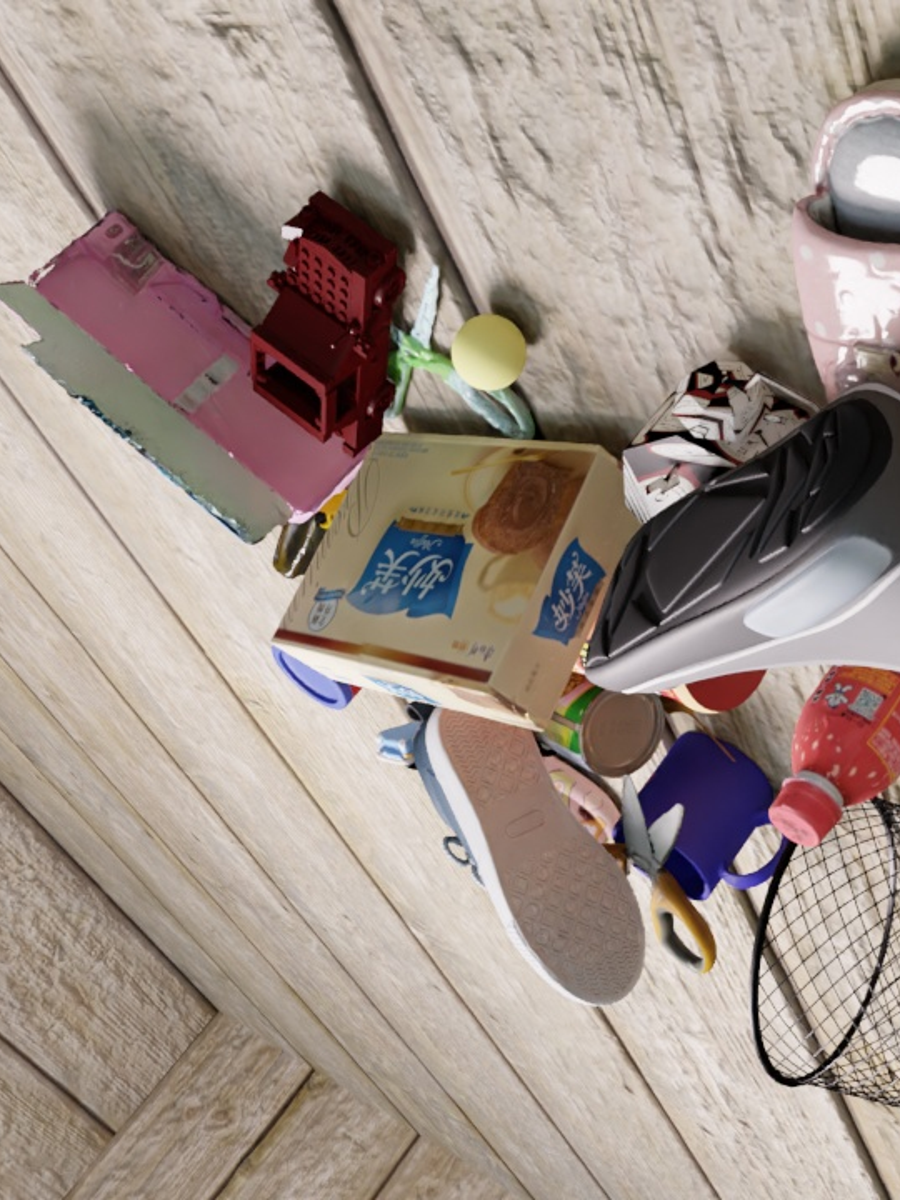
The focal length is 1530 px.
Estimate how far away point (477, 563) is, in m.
0.862
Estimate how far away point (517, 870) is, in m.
0.969
